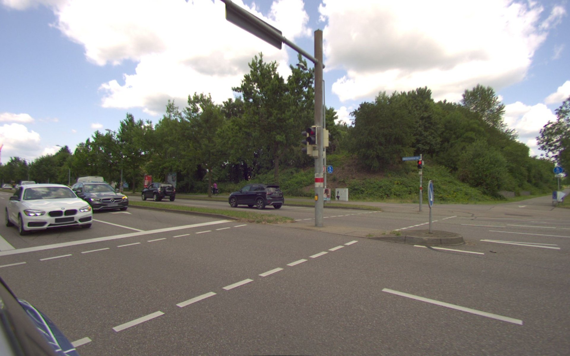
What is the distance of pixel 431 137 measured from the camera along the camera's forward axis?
39.6 meters

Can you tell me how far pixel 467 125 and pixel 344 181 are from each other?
23989 mm

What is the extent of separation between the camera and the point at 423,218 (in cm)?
1413

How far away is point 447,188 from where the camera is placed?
30081 millimetres

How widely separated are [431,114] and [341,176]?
16.6m

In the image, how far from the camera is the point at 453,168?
3988cm

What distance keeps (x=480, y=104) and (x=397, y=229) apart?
148ft

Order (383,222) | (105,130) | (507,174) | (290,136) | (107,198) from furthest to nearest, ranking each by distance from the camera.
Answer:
(105,130) → (507,174) → (290,136) → (107,198) → (383,222)

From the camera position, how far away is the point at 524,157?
62044mm

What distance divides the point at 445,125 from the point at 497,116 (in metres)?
6.64

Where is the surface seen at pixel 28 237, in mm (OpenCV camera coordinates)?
(-6715, 1578, 7905)

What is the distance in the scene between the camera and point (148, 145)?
126 ft

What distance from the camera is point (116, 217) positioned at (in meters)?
12.3

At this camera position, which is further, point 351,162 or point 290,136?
point 351,162

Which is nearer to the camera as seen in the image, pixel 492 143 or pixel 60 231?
pixel 60 231

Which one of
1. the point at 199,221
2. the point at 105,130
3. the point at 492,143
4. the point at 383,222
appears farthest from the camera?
the point at 105,130

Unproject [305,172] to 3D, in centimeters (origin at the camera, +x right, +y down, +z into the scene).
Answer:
(318, -58, 3721)

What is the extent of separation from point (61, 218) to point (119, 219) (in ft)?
9.41

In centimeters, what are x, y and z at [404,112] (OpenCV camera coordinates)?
(1337, -681, 3198)

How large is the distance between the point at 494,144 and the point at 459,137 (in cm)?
493

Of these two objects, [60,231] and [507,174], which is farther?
[507,174]

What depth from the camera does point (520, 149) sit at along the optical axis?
61.2 meters

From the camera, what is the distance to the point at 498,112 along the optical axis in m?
43.9
